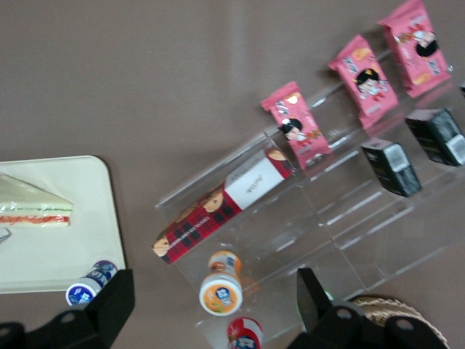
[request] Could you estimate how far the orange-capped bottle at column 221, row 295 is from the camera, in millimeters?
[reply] About 358 mm
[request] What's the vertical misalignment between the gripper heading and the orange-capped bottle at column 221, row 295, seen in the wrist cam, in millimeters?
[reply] Down: 126 mm
